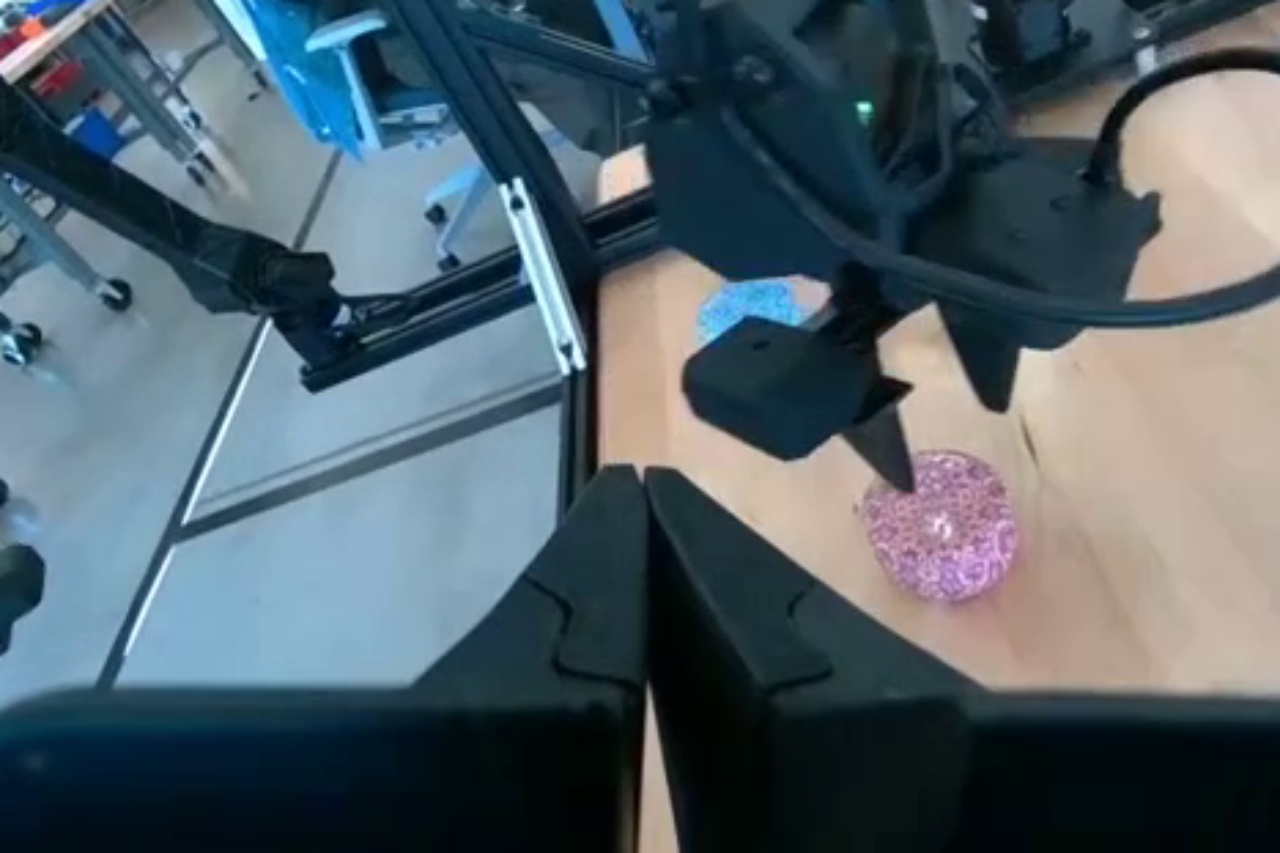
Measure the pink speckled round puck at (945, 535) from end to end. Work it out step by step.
True size ≈ 6.3 cm
Edges: (916, 457), (968, 596)
Size in pixels = √((968 − 916)² + (596 − 457)²) = 148 px
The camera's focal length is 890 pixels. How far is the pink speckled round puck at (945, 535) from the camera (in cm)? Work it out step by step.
Depth = focal length × true size ÷ size in pixels = 890 × 6.3 ÷ 148 = 37.9 cm
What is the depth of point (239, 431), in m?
2.693
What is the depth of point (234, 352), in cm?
312.8
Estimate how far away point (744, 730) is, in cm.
6.5
